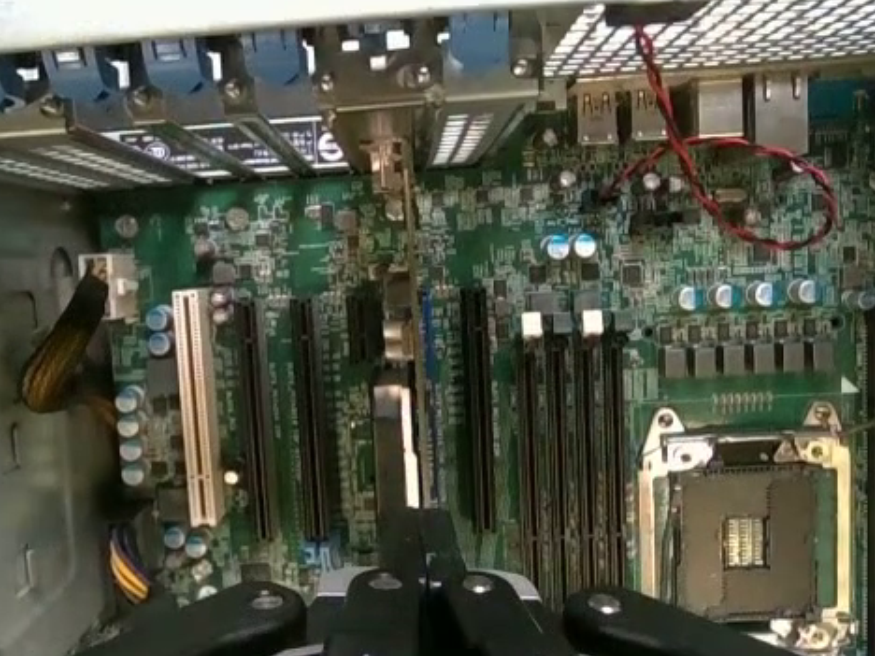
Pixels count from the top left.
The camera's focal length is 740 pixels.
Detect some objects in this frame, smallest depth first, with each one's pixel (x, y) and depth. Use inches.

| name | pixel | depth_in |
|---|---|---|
| blue plastic clip | [479, 42] | 5.6 |
| blue plastic clip | [176, 66] | 5.7 |
| blue plastic clip | [273, 58] | 5.7 |
| blue plastic clip | [81, 73] | 5.7 |
| white pci slot | [191, 309] | 10.2 |
| black pcie slot | [479, 456] | 10.6 |
| black pcie slot | [531, 511] | 10.6 |
| black pcie slot | [257, 417] | 10.7 |
| black pcie slot | [318, 464] | 10.7 |

